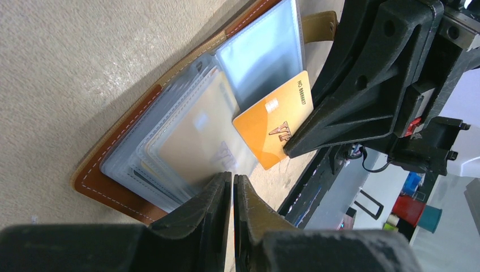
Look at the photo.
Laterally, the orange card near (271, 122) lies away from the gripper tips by 3cm to the right.
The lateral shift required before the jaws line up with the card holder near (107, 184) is 5cm to the left.
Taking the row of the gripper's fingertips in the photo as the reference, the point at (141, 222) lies below it.
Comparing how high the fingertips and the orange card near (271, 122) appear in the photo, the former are lower.
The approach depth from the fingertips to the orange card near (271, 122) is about 3cm.
